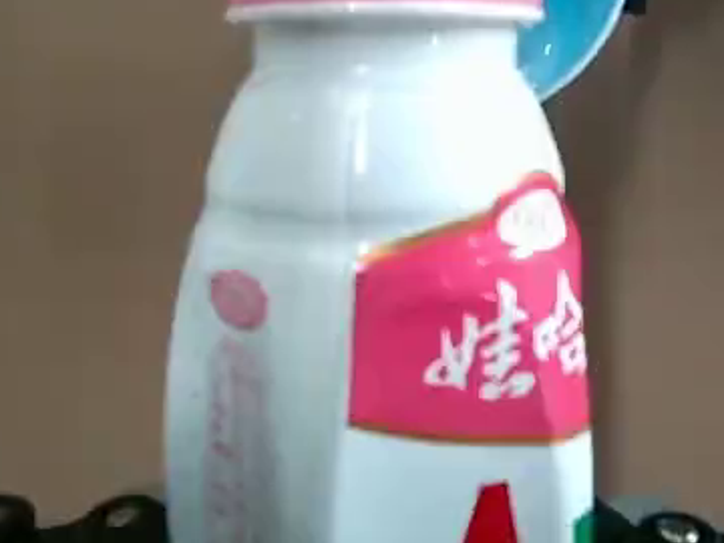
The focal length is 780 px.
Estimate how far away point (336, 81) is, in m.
0.088
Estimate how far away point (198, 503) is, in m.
0.094
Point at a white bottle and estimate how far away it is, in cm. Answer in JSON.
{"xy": [381, 453], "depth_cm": 8.3}
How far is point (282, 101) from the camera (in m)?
0.090
